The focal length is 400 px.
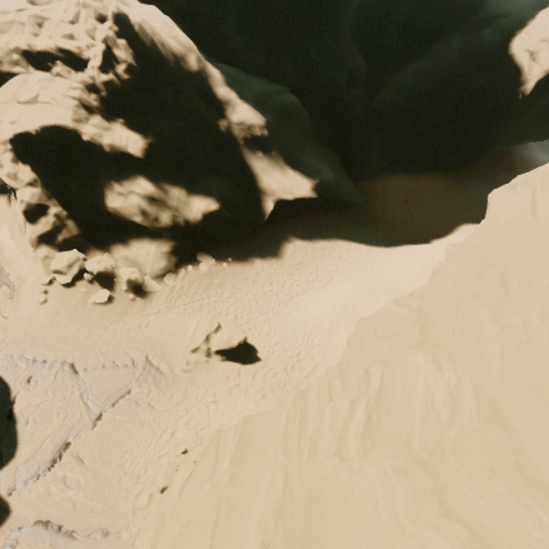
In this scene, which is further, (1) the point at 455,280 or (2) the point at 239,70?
(2) the point at 239,70

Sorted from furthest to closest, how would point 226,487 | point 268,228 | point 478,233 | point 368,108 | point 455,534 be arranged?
point 368,108
point 268,228
point 478,233
point 226,487
point 455,534

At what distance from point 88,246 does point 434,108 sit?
26137 mm

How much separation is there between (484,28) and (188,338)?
101 ft

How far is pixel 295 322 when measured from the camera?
71.2ft

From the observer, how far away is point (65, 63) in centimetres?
2082

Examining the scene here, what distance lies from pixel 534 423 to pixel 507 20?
32146 millimetres

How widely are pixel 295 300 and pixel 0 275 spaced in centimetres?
1595

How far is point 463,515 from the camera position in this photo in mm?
6134

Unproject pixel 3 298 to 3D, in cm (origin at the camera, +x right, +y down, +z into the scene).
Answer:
(-1366, 121, 1889)

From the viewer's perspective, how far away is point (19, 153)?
758 inches

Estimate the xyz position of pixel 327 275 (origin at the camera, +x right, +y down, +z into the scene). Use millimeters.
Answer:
(3161, 230, 25662)

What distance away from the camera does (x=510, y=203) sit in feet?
49.4

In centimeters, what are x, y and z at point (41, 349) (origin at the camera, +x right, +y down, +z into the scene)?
(-1063, 343, 1703)

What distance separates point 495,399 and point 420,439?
231 centimetres

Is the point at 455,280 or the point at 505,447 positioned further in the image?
the point at 455,280

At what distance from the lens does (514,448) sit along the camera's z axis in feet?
30.2

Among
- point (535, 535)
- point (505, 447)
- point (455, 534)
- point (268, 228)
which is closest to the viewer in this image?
point (455, 534)

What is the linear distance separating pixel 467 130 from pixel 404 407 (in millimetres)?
27506

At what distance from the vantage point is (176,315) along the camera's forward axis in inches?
776

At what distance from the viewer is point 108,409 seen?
15.3 metres

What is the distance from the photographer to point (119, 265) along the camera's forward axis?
68.6 feet
